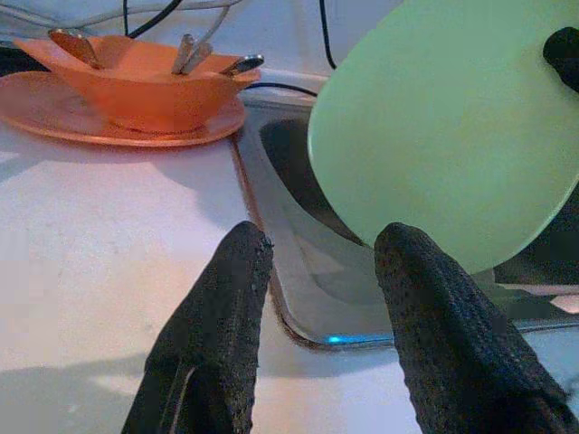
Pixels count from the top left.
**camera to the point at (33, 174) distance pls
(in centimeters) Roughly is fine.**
About 23 centimeters.

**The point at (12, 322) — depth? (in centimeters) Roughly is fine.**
About 14 centimeters.

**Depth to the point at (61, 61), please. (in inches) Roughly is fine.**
About 10 inches.

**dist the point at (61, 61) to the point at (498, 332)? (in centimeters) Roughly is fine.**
About 30 centimeters.

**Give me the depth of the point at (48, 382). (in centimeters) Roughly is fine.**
About 12 centimeters.

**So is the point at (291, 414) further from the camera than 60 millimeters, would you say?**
Yes.

